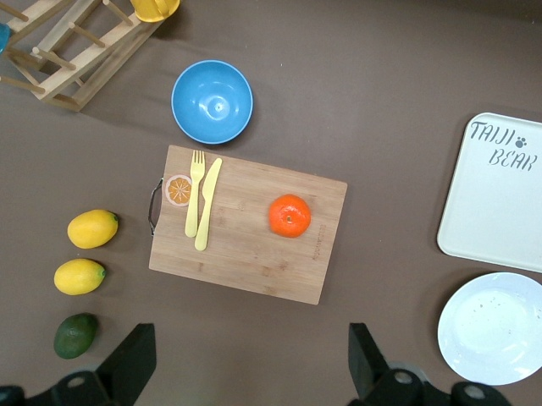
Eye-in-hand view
<question>Width of the orange near x=289, y=211 please. Report lengths in centimeters.</question>
<answer>7.0</answer>
<question>Which is nearest the camera out of the plate near x=489, y=325 and the orange near x=289, y=211?</question>
<answer>orange</answer>
